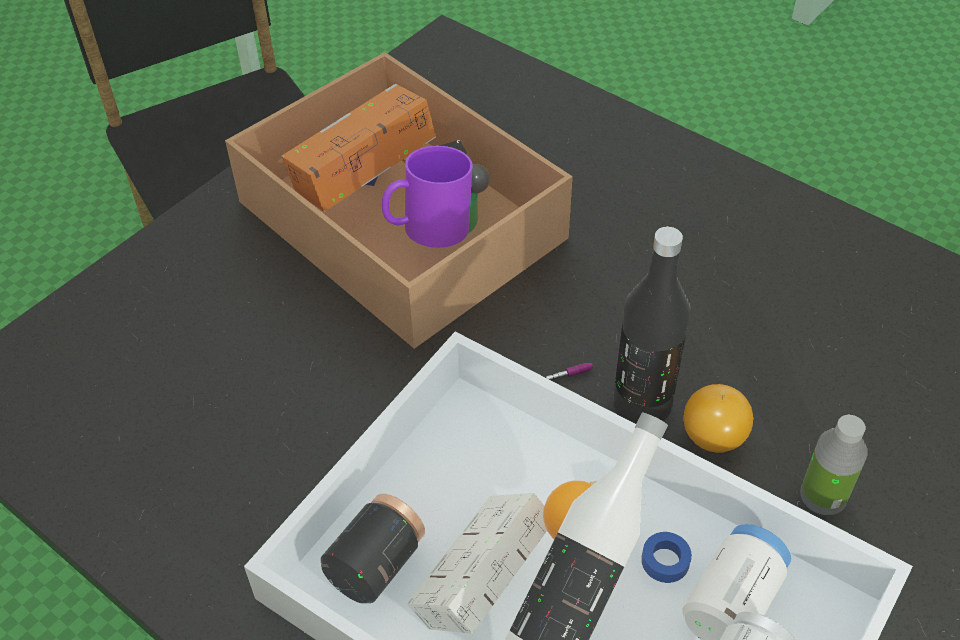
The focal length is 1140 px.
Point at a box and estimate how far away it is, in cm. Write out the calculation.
Pixel: (480, 563)
Opposite edges: (431, 629), (535, 495)
Size in the image = sqrt((535 - 431)^2 + (629 - 495)^2) = 170 px
Real size ≈ 18.5 cm
Distance from the camera = focal length * real size / size in the image = 1140 * 18.5 / 170 = 124.1 cm
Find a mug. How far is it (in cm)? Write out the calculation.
Pixel: (434, 202)
Opposite edges: (423, 245), (429, 146)
Size in the image = sqrt((429 - 423)^2 + (245 - 146)^2) = 99 px
Real size ≈ 13.7 cm
Distance from the camera = focal length * real size / size in the image = 1140 * 13.7 / 99 = 157.8 cm
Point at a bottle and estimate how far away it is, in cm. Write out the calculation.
Pixel: (590, 548)
Opposite edges: (564, 520), (630, 553)
Size in the image = sqrt((630 - 564)^2 + (553 - 520)^2) = 74 px
Real size ≈ 7.4 cm
Distance from the camera = focal length * real size / size in the image = 1140 * 7.4 / 74 = 114.0 cm
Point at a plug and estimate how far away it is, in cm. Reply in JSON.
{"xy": [572, 371], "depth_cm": 148.5}
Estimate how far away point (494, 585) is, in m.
1.218
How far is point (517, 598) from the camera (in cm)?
128.2
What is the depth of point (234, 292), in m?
1.598
